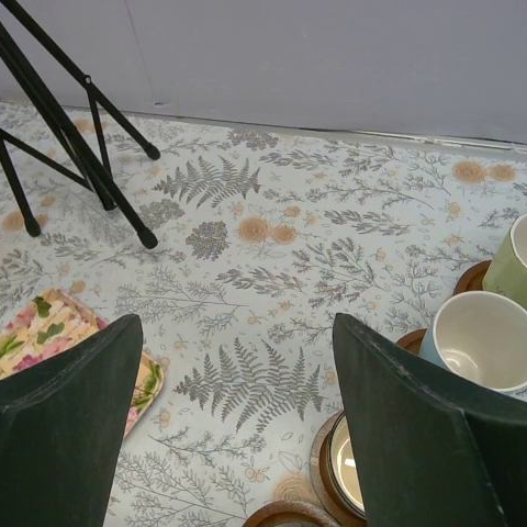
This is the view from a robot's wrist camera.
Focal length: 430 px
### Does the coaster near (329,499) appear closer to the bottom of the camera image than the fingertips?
Yes.

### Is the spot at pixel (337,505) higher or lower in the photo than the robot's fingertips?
Lower.

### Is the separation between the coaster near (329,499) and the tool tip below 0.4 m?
Yes.

